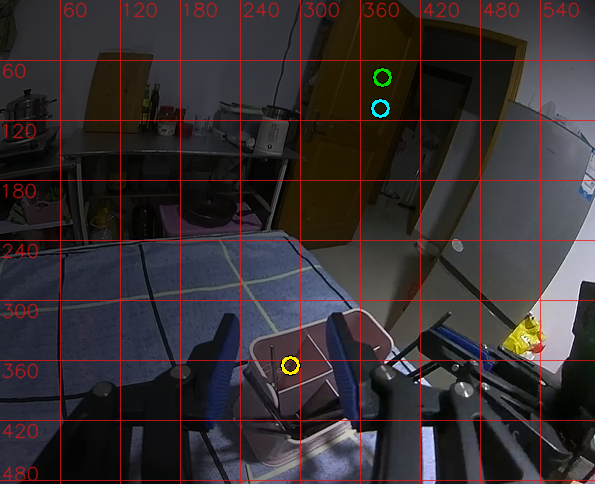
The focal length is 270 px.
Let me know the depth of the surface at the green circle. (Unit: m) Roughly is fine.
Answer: Around 1.45m.
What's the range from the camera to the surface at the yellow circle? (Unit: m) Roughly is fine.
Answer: Around 0.28m.
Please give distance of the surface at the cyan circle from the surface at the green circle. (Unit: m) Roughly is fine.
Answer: Around 0.23m.
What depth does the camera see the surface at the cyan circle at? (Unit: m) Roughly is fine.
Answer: Around 1.61m.
